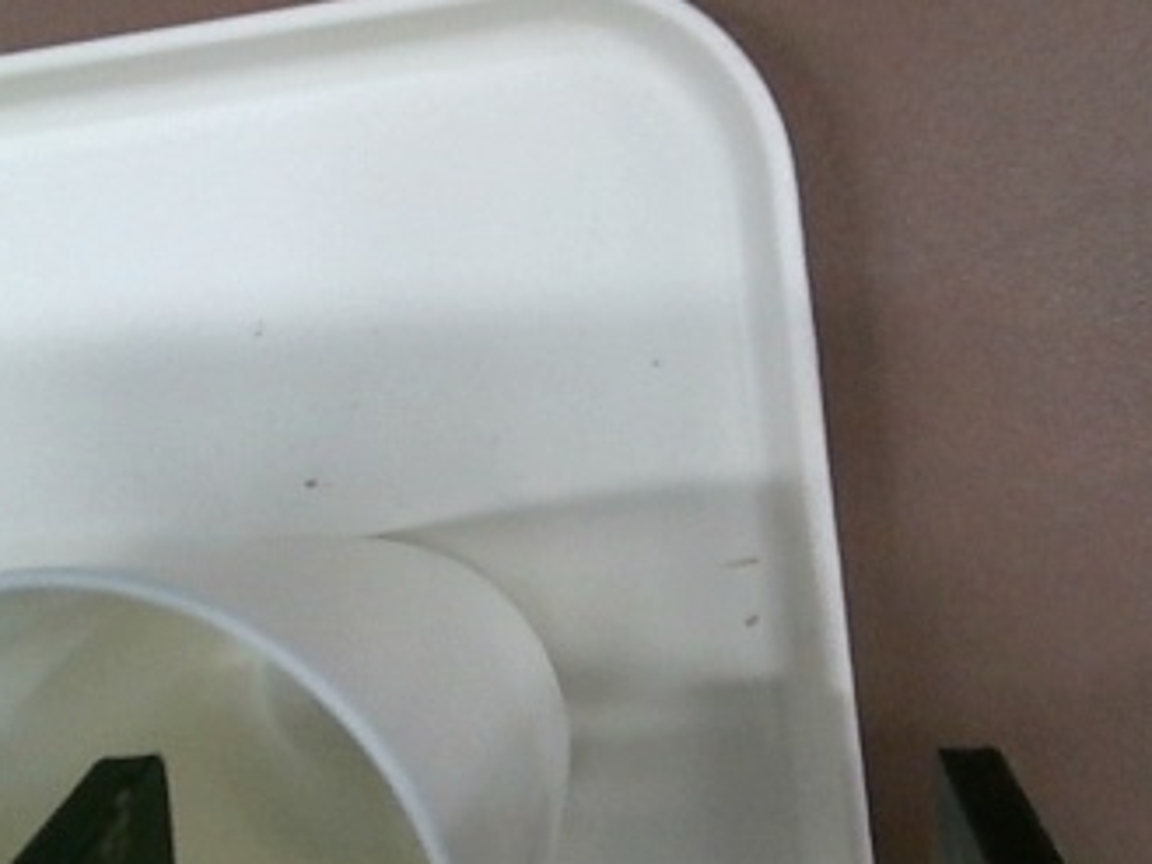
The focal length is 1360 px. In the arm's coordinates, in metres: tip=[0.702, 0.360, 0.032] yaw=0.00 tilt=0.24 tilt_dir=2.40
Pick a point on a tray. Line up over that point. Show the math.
Tray: at (432, 264)
Spot straight below the gripper: (549, 778)
Gap right in the picture ~ -0.024 m
Gap up in the picture ~ 0.065 m
Picture right, in the arm's axes = (cos(yaw), sin(yaw)) = (cos(0.00), sin(0.00)) = (1.000, 0.000)
Picture up, in the arm's axes = (-sin(yaw), cos(yaw)) = (0.000, 1.000)
Move = gap right * picture right + gap up * picture up = -0.024 * (1.000, 0.000) + 0.065 * (0.000, 1.000) = (-0.024, 0.065) m
New position = tip + move = (0.702, 0.360) + (-0.024, 0.065) = (0.678, 0.425) m
Distance to move = sqrt((-0.024)**2 + 0.065**2) = 0.069 m
Lined up to begin with (within 0.02 m)? 0.069 >= 0.02, so no
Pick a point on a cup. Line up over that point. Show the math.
Cup: at (344, 701)
Spot straight below the gripper: (549, 778)
Gap right in the picture ~ -0.010 m
Gap up in the picture ~ 0.019 m
Picture right, in the arm's axes = (cos(yaw), sin(yaw)) = (cos(0.00), sin(0.00)) = (1.000, 0.000)
Picture up, in the arm's axes = (-sin(yaw), cos(yaw)) = (0.000, 1.000)
Move = gap right * picture right + gap up * picture up = -0.010 * (1.000, 0.000) + 0.019 * (0.000, 1.000) = (-0.010, 0.019) m
New position = tip + move = (0.702, 0.360) + (-0.010, 0.019) = (0.692, 0.379) m
Distance to move = sqrt((-0.010)**2 + 0.019**2) = 0.021 m
Lined up to begin with (within 0.02 m)? 0.021 >= 0.02, so no
